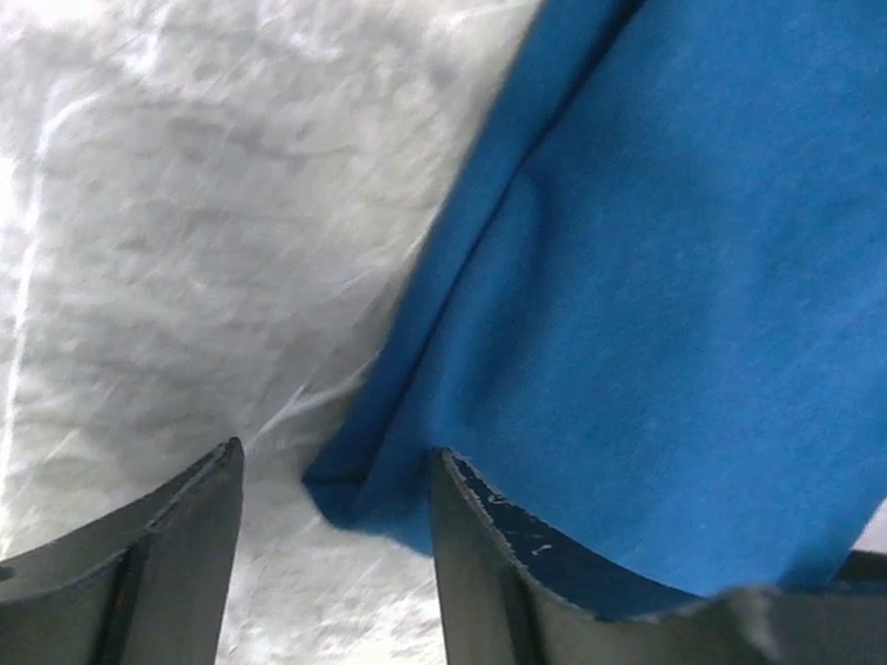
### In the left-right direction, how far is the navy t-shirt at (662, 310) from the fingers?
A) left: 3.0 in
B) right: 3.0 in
B

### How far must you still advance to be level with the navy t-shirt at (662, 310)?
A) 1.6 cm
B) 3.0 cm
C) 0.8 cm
B

